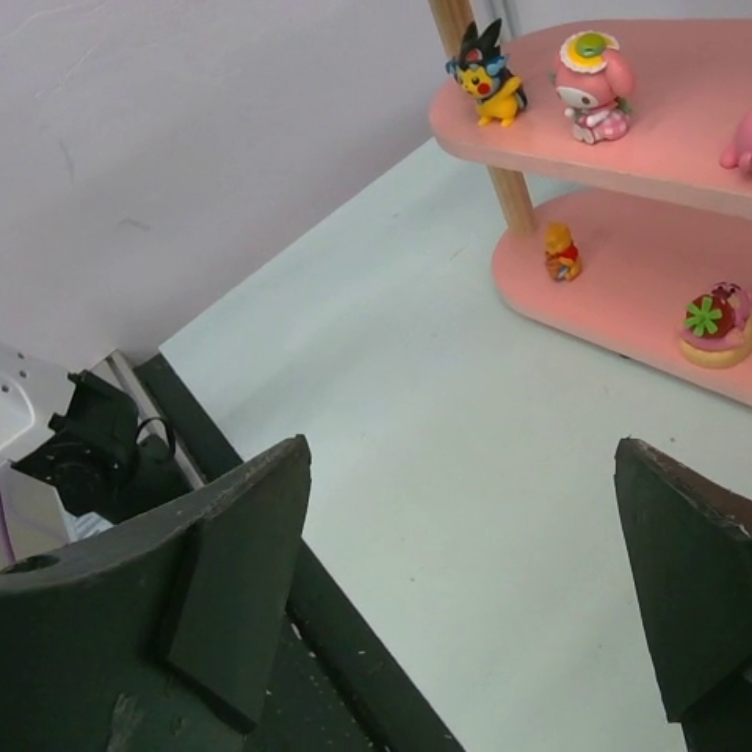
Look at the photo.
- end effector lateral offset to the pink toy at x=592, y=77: right by 3 inches
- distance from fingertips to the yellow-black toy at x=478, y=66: 13 inches
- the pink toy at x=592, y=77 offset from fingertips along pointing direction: 10 inches
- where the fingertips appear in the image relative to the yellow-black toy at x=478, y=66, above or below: below
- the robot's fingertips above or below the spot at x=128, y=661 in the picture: above
